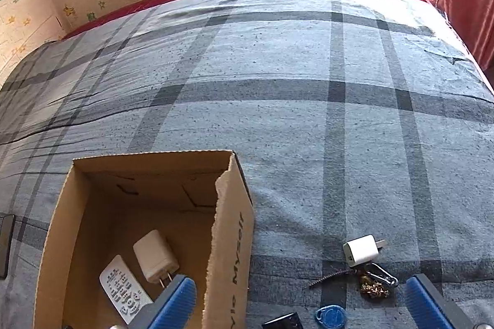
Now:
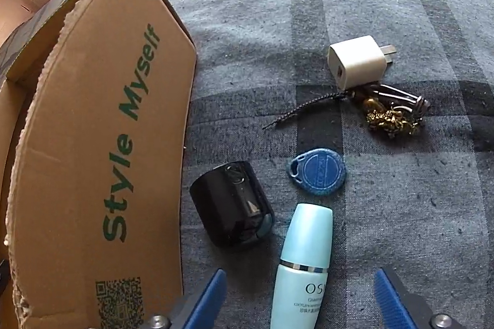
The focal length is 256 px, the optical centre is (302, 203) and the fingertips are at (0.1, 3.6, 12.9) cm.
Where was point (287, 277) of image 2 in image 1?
out of view
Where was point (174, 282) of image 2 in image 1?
out of view
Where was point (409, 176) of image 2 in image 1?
[379, 321]
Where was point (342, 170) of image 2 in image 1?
[345, 318]
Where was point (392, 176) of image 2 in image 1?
[370, 321]
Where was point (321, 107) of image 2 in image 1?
[336, 277]
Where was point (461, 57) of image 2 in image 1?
[427, 240]
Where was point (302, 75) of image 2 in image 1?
[326, 254]
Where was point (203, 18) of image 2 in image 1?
[256, 176]
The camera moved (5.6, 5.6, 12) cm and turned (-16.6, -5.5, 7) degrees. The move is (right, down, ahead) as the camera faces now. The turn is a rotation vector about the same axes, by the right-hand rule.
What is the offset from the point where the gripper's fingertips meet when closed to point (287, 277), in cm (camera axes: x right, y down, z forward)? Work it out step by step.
Match in image 1: out of view, so can't triangulate
Depth by eye: about 12.1 cm
Right of the camera: about -0.7 cm
Down from the camera: about 3.7 cm
Offset = (right, down, depth) - fingertips = (-0.7, 3.7, 12.1) - (0.1, 3.6, 12.9) = (-0.8, 0.1, -0.8) cm
Would closing now pinch that exact spot? yes
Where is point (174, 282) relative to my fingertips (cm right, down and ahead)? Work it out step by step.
Match in image 1: out of view, so can't triangulate
Depth by eye: about 13.5 cm
Right of the camera: about -7.7 cm
Down from the camera: about 4.8 cm
Offset = (right, down, depth) - fingertips = (-7.7, 4.8, 13.5) - (0.1, 3.6, 12.9) = (-7.8, 1.2, 0.6) cm
Would closing now pinch that exact spot? no
